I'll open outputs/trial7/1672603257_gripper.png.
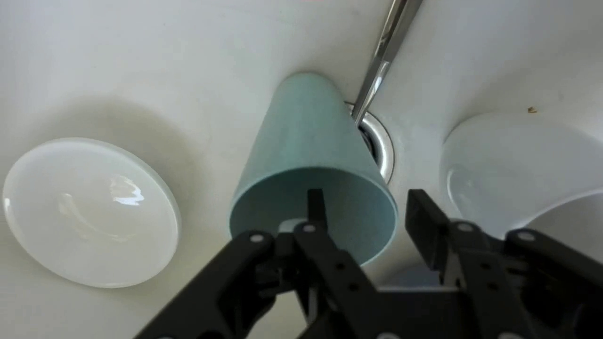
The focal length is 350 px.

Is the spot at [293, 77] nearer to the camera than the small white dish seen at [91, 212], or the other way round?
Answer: The spot at [293, 77]
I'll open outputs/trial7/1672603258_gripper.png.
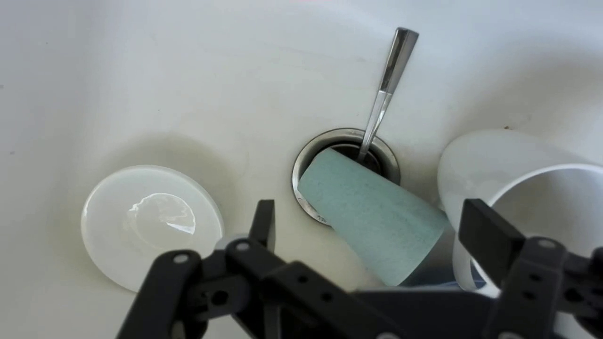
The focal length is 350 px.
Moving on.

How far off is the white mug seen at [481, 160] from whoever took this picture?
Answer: About 25.6cm
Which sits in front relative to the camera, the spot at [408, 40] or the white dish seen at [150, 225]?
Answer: The spot at [408, 40]
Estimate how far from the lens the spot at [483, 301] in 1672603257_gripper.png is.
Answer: About 8.0cm
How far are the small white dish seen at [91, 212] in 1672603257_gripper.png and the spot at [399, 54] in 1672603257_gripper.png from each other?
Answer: About 29.8cm
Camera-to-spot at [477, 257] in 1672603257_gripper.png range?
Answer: About 10.0cm
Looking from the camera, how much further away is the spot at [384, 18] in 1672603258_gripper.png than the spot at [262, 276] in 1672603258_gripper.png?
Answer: About 21.0cm
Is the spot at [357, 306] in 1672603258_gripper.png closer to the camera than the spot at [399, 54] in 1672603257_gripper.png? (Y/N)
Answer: Y
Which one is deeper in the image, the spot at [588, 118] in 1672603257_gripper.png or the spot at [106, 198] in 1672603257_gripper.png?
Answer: The spot at [106, 198] in 1672603257_gripper.png
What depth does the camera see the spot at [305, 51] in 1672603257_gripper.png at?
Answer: About 26.8cm
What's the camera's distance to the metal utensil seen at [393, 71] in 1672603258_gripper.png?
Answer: About 32.4cm
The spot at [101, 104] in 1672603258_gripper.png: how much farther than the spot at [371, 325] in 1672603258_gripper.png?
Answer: About 26.0cm
